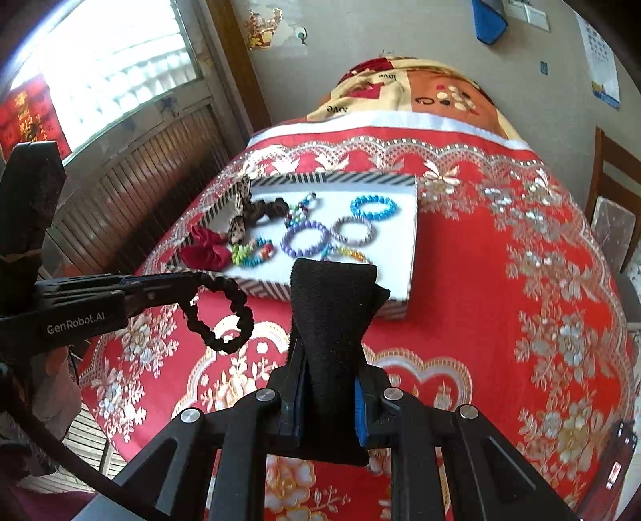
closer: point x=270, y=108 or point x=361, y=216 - point x=361, y=216
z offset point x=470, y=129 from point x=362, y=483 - 23 cm
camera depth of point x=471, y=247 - 27 cm
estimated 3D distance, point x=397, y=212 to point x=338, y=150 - 22 cm
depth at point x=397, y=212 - 33 cm
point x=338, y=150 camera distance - 45 cm
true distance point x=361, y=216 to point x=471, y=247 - 16 cm
